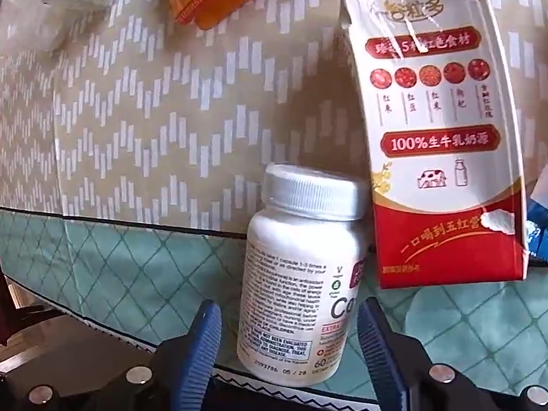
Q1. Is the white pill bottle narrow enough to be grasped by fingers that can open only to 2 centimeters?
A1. Nope.

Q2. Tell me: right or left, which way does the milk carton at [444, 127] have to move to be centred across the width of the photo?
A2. Left.

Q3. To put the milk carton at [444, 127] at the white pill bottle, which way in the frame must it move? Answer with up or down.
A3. Down.

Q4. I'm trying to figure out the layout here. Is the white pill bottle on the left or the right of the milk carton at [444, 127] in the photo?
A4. Left.

